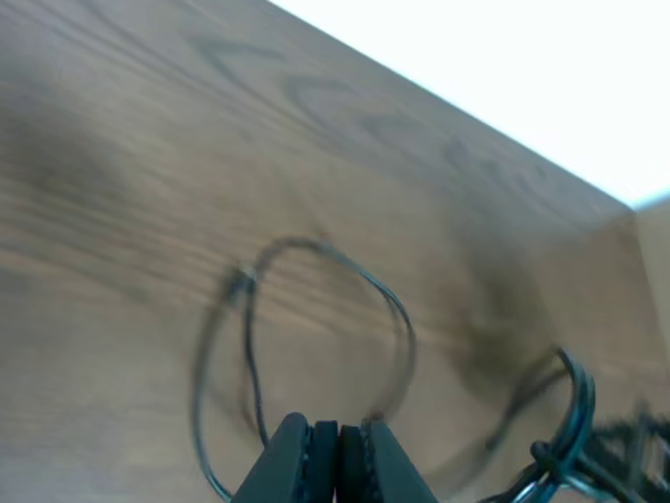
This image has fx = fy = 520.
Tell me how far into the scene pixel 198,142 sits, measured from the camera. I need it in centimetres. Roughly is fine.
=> 44 centimetres
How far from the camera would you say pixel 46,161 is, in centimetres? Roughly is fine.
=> 36 centimetres
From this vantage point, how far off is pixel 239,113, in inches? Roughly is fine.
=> 19 inches
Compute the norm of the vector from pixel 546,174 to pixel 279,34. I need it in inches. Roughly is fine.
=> 20 inches
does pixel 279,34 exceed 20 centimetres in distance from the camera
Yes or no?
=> Yes
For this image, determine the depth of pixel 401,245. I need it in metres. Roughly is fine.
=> 0.56 metres
